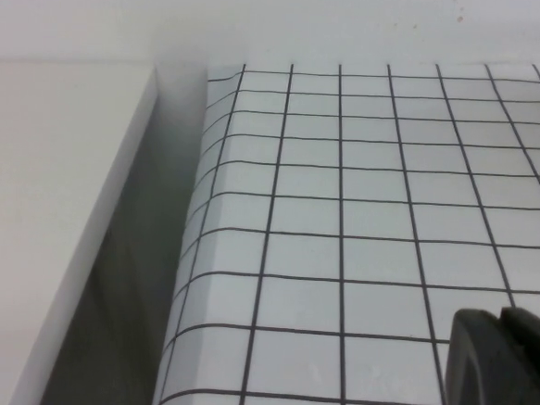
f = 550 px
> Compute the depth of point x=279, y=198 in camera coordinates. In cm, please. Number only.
40.3
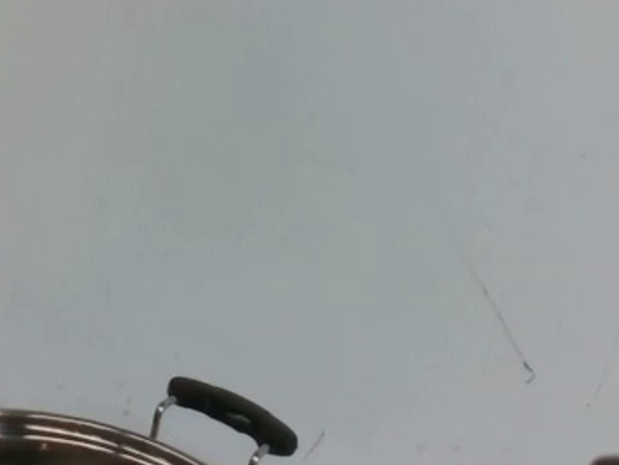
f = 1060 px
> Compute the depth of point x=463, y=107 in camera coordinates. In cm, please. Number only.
60.4
